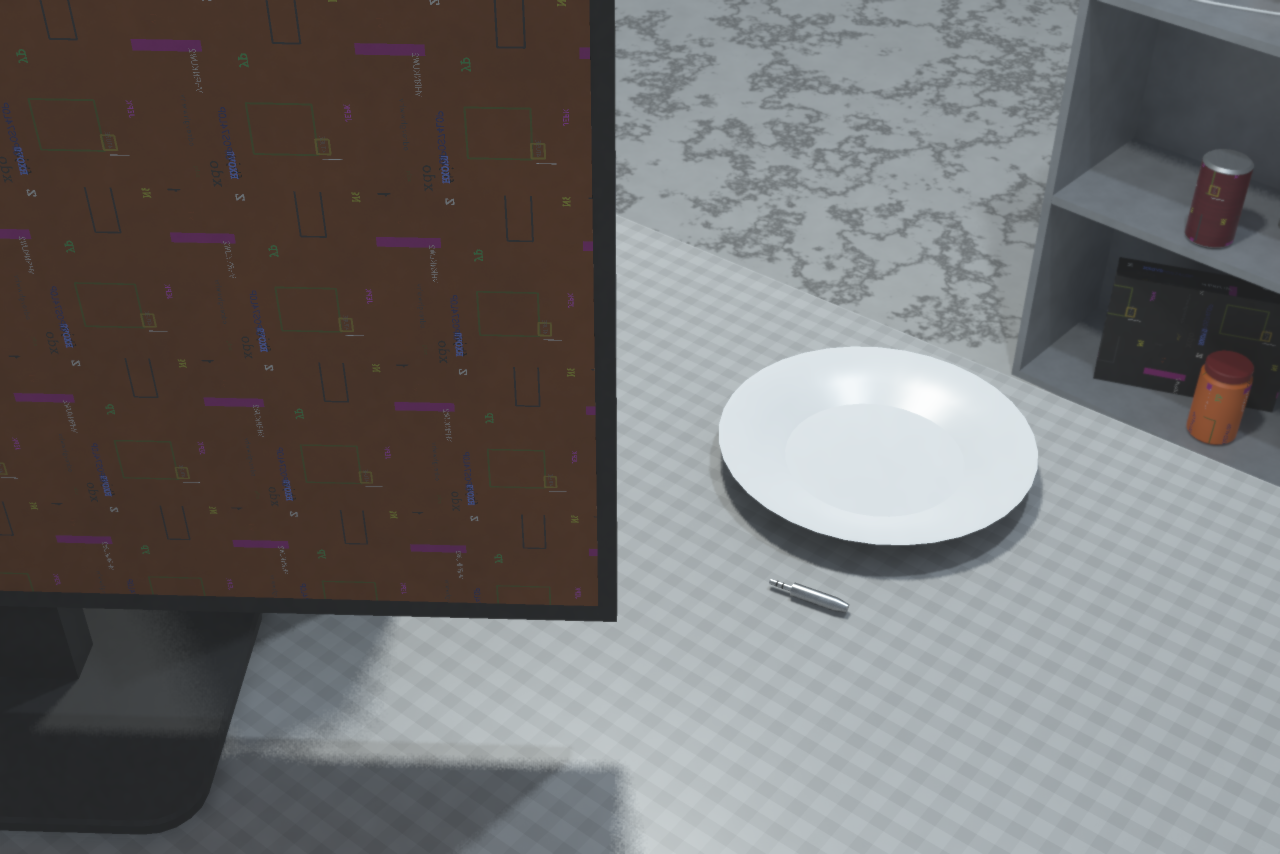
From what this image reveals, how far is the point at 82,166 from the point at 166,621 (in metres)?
0.313

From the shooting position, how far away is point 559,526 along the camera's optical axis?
742mm

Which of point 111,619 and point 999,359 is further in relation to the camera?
point 999,359

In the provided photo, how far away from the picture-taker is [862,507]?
3.118ft

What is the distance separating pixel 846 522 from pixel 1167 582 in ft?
0.601

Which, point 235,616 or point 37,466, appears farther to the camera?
point 235,616

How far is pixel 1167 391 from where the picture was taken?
2.454 m

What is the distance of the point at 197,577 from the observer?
0.770 m

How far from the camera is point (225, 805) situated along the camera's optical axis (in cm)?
78.0

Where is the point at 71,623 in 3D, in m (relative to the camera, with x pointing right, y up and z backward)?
(-0.290, -0.100, -0.819)

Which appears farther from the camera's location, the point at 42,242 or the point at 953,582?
the point at 953,582

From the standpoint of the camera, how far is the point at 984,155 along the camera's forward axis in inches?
120.88

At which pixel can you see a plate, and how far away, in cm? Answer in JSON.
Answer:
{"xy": [878, 445], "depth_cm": 99.7}

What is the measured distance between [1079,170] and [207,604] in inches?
72.26

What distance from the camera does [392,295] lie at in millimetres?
666

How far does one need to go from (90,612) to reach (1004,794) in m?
0.491

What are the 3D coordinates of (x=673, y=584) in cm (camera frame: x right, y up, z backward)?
(1.9, -8.9, -90.4)

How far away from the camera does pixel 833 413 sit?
3.353ft
